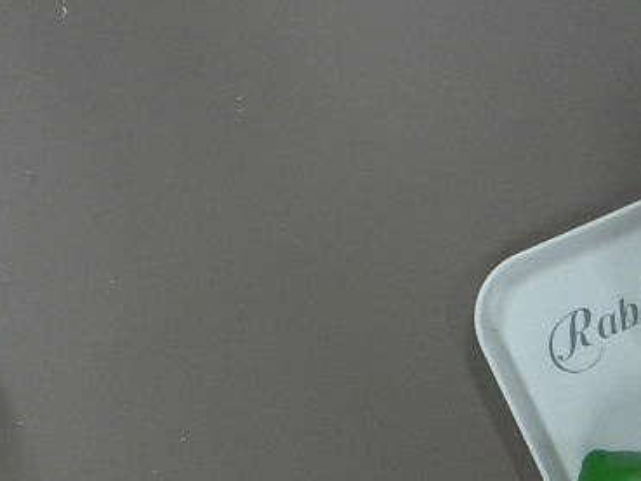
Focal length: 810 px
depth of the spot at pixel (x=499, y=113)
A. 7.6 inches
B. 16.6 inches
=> B. 16.6 inches
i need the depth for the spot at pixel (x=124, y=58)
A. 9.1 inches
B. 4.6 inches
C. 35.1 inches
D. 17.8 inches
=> D. 17.8 inches
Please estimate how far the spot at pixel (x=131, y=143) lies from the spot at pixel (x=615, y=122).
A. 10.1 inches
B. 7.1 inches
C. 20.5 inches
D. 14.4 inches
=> A. 10.1 inches
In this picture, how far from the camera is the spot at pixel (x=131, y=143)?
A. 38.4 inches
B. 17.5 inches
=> B. 17.5 inches
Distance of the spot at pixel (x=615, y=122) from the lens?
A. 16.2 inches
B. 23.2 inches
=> A. 16.2 inches
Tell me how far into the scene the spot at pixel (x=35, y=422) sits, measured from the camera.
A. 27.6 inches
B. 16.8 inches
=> B. 16.8 inches
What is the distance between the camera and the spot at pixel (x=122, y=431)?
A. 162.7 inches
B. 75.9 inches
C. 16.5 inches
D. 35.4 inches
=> C. 16.5 inches
